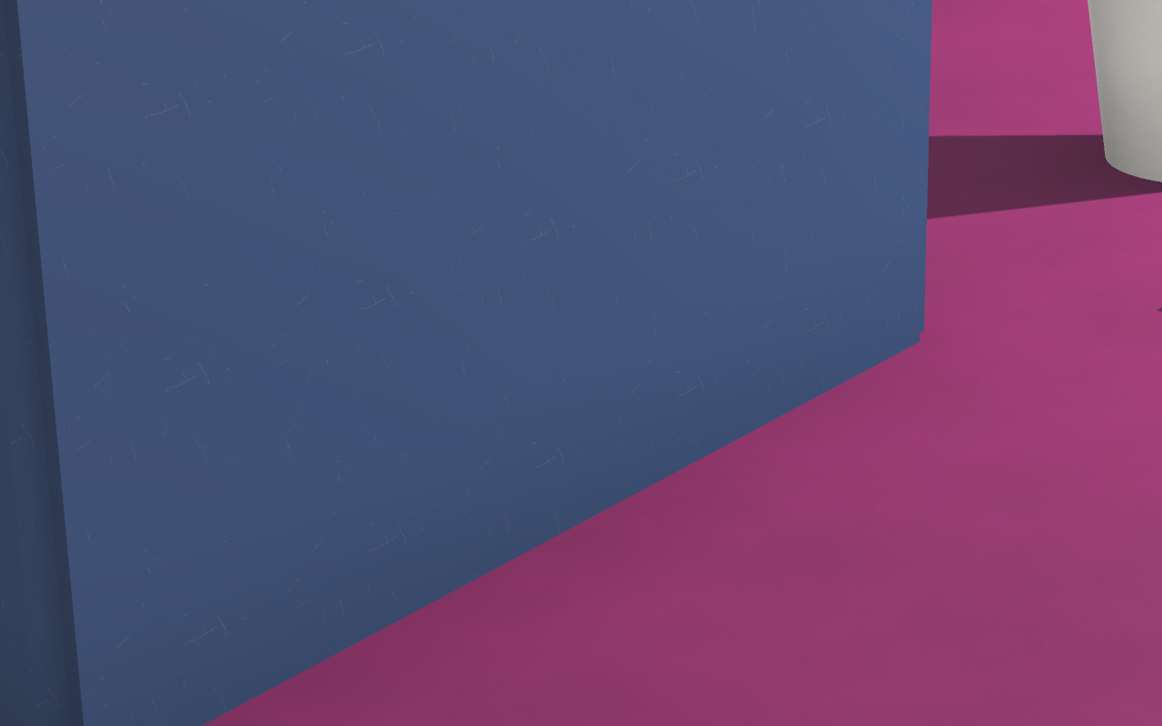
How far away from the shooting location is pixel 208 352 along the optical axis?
0.534 m

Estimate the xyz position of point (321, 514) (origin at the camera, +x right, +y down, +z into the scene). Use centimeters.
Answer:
(-5.1, 3.0, 56.9)

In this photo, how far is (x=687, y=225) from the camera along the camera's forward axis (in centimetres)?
64.8

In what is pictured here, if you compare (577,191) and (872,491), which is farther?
(872,491)

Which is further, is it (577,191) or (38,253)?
(577,191)

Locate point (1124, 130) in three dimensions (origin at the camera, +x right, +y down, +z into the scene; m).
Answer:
(0.164, -0.070, 0.866)

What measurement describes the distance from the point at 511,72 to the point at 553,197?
0.107ft

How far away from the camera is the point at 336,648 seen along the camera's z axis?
1.908 ft

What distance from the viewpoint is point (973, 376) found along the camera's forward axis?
718 millimetres

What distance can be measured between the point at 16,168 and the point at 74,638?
0.089 meters

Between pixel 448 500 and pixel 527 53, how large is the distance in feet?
0.309

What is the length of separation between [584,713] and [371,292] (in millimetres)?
92

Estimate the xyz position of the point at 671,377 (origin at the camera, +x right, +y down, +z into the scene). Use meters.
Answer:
(0.021, 0.003, 0.656)

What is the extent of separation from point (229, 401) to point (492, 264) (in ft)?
0.254

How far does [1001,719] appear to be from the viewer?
55.0 cm

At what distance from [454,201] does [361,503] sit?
64mm

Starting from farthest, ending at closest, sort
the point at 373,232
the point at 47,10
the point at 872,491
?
the point at 872,491
the point at 373,232
the point at 47,10

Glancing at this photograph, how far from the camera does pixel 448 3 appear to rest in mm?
567

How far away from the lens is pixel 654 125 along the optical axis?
0.630m

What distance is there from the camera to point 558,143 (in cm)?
60.4

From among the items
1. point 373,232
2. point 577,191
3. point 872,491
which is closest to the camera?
point 373,232

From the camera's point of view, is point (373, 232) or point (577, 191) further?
point (577, 191)

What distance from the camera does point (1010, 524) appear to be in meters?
0.635
